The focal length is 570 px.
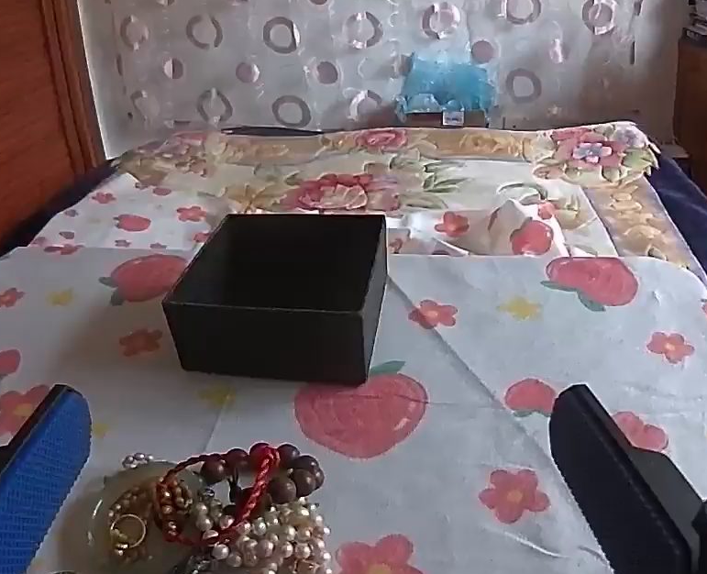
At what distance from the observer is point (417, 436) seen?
315mm

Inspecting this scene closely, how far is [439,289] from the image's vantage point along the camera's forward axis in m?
0.44

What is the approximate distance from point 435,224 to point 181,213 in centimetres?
54.8

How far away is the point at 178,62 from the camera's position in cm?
213.7

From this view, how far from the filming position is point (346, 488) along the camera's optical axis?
0.941ft

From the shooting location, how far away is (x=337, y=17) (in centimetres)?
199.1

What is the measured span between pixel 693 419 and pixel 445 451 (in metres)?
0.16

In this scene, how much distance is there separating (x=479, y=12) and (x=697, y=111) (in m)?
0.94

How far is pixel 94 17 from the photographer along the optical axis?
2.03 metres

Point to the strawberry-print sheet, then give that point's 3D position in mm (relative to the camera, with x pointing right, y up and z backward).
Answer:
[507,350], at (104, -44, -370)

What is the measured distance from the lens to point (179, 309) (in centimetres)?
34.1

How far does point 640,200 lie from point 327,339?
1058 millimetres

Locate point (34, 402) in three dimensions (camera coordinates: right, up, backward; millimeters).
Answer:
(-220, -85, -344)

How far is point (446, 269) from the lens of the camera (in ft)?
1.51

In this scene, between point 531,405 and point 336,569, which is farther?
point 531,405

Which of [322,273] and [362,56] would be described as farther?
[362,56]

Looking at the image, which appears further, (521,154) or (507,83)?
(507,83)

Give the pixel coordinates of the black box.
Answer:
[279,295]

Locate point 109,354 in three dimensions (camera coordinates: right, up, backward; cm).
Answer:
(-17.9, -5.3, -38.9)
